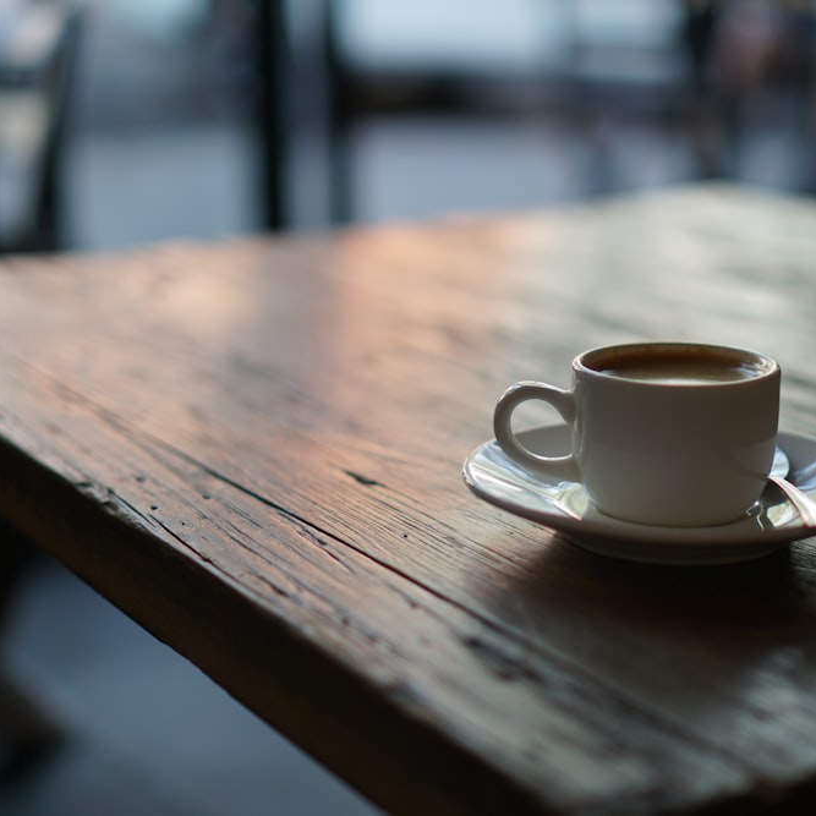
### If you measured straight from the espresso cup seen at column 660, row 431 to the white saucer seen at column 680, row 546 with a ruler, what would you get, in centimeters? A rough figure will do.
3

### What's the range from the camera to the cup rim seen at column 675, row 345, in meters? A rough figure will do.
0.64

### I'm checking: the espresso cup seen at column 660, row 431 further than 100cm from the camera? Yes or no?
no

